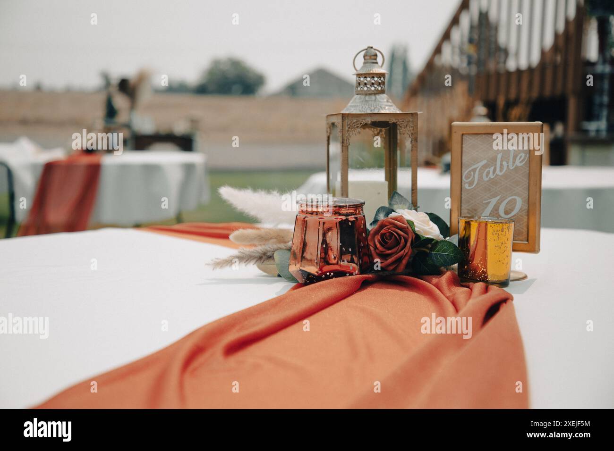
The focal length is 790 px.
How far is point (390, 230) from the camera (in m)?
1.001
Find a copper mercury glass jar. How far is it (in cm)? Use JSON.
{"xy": [329, 240], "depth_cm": 98.6}
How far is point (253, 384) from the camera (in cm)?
76.2
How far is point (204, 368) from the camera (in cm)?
79.4
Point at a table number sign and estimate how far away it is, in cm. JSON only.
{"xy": [498, 176], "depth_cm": 110.0}
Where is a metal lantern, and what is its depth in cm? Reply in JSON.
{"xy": [371, 142], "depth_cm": 110.9}
